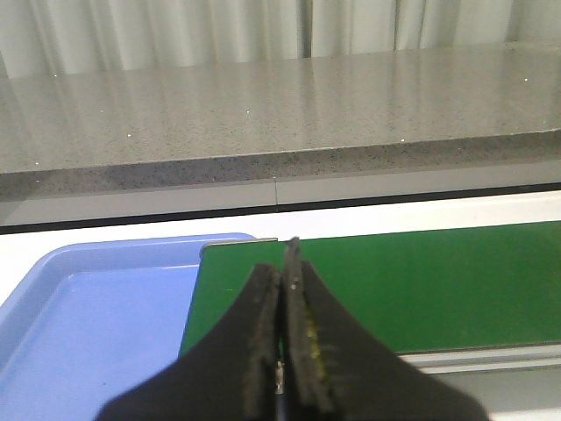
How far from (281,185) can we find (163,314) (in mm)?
240

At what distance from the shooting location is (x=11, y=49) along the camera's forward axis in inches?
41.20

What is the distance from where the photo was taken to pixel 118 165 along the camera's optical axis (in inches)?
22.62

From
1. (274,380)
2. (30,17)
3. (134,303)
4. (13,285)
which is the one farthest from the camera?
(30,17)

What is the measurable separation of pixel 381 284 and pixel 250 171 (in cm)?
27.5

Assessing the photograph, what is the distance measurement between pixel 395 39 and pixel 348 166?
642 mm

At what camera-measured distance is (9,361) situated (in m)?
0.408

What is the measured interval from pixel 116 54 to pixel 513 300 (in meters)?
1.022

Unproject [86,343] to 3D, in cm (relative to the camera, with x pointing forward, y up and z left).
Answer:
(42.4, -14.9, 19.1)

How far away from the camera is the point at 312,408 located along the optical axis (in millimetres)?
64

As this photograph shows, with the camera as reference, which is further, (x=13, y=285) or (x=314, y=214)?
(x=314, y=214)

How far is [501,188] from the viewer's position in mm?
621

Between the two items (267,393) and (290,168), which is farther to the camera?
(290,168)

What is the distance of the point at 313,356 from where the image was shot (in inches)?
2.83

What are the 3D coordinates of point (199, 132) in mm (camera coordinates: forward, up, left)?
(662, 89, 126)

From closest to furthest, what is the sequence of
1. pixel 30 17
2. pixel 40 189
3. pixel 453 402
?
pixel 453 402
pixel 40 189
pixel 30 17

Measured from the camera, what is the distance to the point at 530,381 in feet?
1.072

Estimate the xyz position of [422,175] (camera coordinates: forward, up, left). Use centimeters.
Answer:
(60.3, 2.1, -19.8)

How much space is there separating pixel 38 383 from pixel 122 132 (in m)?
0.402

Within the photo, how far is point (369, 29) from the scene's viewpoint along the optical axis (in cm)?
107.4

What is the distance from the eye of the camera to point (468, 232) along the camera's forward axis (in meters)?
0.425

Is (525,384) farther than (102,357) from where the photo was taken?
No

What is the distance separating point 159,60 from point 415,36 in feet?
2.111
